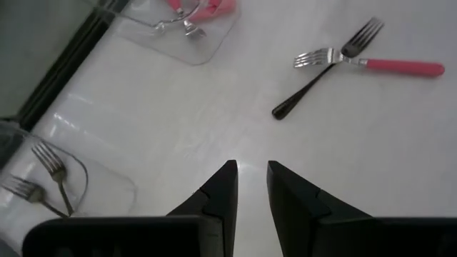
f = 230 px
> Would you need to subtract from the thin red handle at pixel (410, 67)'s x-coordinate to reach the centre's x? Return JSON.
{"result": "yes"}
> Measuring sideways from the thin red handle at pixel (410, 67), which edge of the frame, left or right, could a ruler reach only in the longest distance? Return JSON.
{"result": "left"}
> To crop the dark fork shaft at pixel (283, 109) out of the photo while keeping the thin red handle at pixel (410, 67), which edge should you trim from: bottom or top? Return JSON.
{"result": "bottom"}
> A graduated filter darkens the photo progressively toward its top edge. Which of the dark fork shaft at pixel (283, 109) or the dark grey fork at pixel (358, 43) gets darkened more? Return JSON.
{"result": "the dark grey fork"}
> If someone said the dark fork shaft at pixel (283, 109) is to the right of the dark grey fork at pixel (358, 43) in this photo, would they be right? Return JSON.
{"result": "no"}
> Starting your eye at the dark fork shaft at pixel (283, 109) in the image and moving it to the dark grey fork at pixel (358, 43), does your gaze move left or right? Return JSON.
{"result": "right"}
